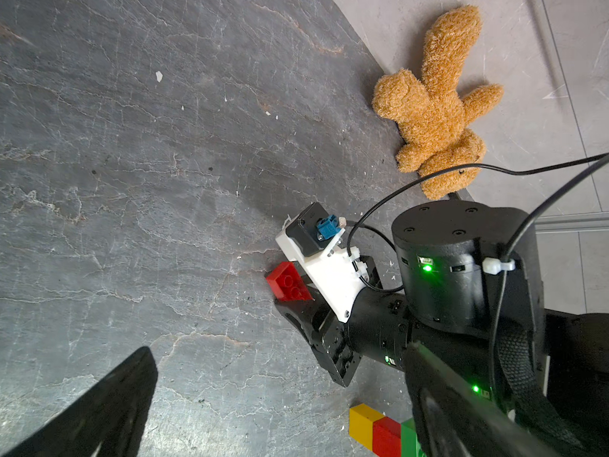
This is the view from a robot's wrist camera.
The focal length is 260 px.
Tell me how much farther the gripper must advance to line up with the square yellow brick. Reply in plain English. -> The square yellow brick lies ahead of the gripper tips, along the gripper axis, by 5.3in.
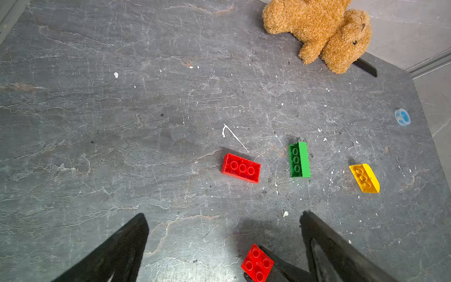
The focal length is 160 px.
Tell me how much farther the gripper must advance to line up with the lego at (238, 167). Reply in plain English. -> The lego at (238, 167) lies ahead of the gripper tips, along the gripper axis, by 6.0in.
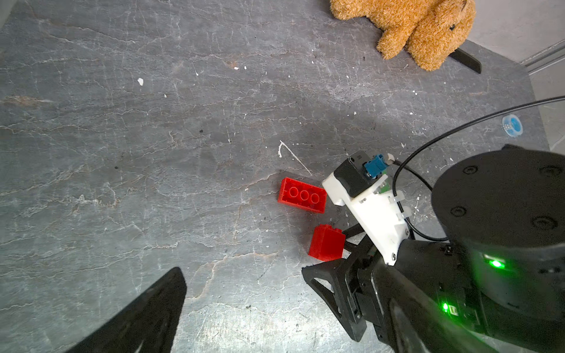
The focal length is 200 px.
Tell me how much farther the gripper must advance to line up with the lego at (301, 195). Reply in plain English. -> The lego at (301, 195) lies ahead of the gripper tips, along the gripper axis, by 6.6in.
